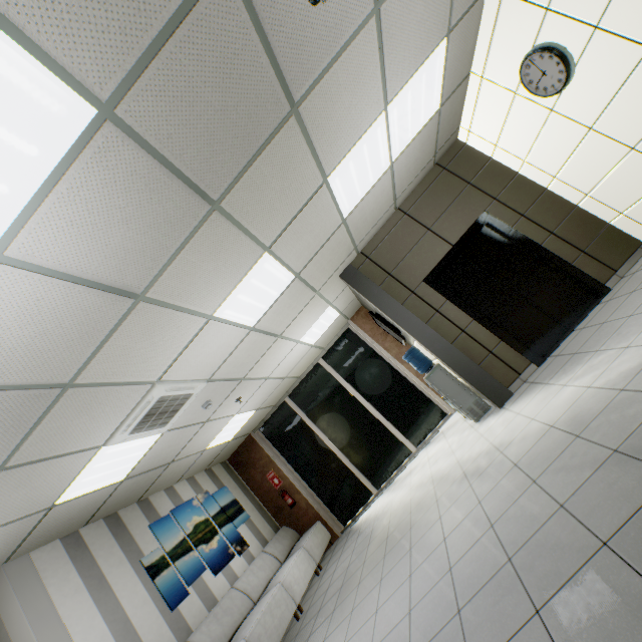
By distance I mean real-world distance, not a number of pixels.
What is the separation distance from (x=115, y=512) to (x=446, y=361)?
6.02 metres

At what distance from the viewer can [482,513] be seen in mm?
2918

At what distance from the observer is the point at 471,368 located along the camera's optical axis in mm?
4922

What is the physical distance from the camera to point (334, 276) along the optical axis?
5598 mm

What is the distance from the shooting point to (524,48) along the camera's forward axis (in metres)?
3.62

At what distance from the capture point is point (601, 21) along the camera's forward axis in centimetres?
296

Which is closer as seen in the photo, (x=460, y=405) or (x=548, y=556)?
(x=548, y=556)

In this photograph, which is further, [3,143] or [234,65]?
[234,65]

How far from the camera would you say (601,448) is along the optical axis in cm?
222

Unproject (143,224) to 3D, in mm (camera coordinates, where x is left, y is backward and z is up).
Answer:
(1260, -2285, 689)

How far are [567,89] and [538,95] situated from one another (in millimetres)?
286

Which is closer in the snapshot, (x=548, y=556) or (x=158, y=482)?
(x=548, y=556)

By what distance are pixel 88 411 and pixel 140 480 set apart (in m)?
2.81

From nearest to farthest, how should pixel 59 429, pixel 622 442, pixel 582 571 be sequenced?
pixel 582 571, pixel 622 442, pixel 59 429

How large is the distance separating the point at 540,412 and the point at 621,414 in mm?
1231

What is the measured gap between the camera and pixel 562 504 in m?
2.13

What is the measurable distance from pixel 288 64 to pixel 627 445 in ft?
11.2

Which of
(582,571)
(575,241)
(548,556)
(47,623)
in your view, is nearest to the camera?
(582,571)

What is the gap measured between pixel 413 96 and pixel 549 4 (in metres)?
1.38

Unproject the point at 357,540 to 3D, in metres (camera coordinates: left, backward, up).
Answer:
(-0.68, -5.93, -4.05)

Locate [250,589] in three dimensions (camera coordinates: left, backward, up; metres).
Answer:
(1.26, -5.70, -4.76)

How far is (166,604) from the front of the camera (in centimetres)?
481

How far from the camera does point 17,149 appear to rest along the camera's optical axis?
1.54m
